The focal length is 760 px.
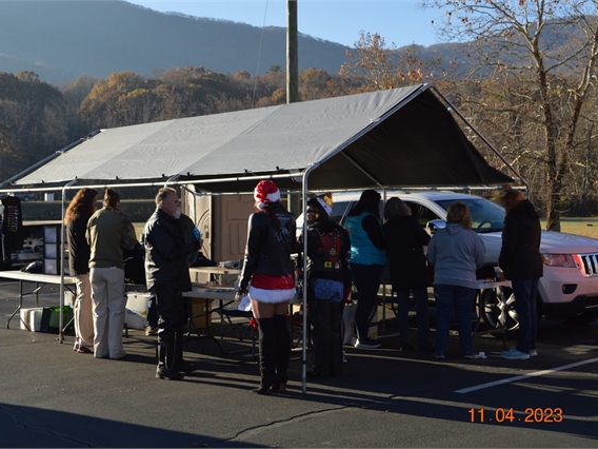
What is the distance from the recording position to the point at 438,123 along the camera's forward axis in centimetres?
974

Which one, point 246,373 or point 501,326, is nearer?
point 246,373

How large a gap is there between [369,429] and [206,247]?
9628 mm

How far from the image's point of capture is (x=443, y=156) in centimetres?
1043

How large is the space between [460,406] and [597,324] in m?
5.77

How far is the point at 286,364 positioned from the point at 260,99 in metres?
63.2

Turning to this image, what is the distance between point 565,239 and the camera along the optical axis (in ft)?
35.6

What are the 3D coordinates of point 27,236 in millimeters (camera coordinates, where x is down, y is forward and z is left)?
(277, 17393, 6191)

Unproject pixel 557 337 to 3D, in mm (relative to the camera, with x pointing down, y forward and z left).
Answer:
(1593, 10812, -3637)

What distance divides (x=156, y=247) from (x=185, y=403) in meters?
1.71

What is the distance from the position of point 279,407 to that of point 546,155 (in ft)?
36.0

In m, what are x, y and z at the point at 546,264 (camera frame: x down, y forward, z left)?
(0.53, 10.29, -3.32)

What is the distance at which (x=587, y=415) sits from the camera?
21.9ft

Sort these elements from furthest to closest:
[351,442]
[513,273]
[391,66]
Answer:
[391,66]
[513,273]
[351,442]

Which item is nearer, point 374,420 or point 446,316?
point 374,420

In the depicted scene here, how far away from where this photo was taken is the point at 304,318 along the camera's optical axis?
7704 millimetres

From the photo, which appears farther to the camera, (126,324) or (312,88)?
(312,88)

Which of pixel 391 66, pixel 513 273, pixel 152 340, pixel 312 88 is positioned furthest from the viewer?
pixel 312 88

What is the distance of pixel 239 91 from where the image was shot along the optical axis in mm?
76495

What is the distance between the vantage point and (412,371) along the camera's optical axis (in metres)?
8.57

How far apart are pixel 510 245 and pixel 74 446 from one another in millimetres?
5412

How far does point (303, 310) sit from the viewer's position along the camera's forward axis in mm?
7704

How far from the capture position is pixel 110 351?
9425 mm
